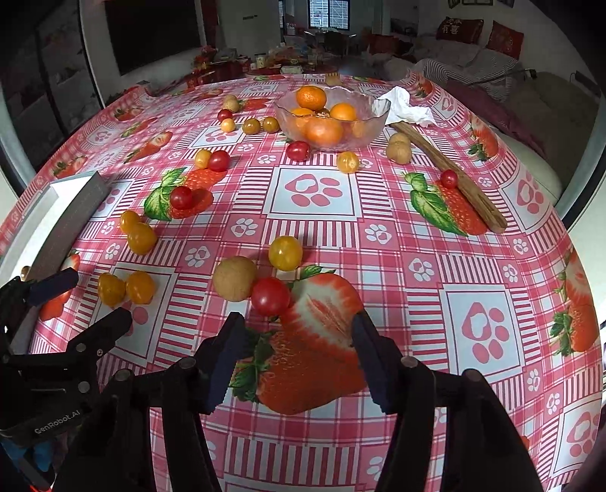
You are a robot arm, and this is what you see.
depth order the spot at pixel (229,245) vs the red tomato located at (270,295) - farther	The spot at pixel (229,245)
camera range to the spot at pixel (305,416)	98 mm
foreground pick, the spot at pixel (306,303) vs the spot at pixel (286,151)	The spot at pixel (306,303)
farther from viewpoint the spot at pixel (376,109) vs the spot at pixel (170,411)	The spot at pixel (376,109)
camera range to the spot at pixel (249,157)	226 mm
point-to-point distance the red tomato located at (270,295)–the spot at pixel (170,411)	78 mm
